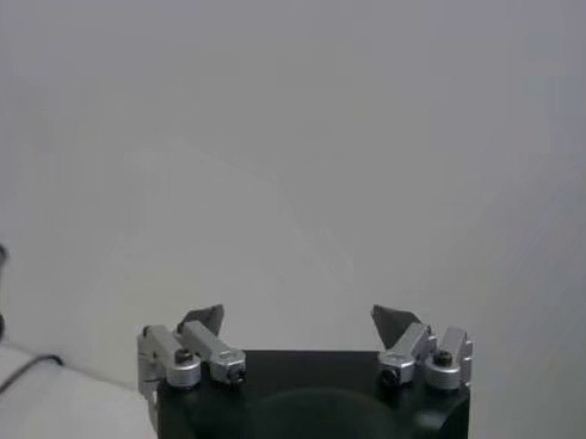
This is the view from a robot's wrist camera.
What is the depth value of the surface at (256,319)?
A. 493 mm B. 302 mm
A.
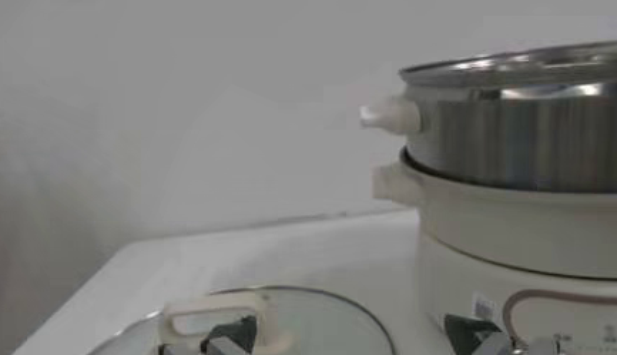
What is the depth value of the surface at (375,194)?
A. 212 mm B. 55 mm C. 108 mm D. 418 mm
D.
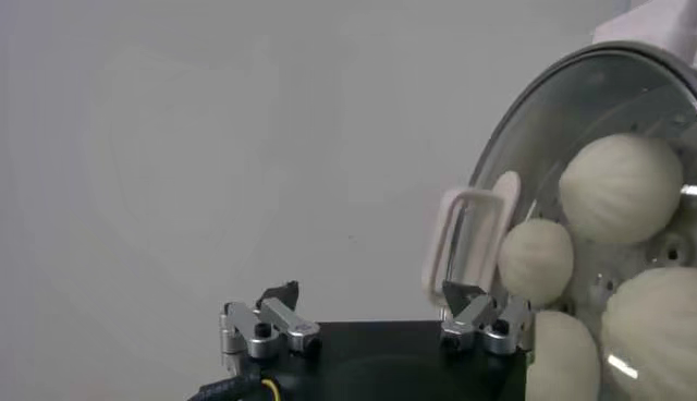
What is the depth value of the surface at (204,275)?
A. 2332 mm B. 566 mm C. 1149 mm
B.
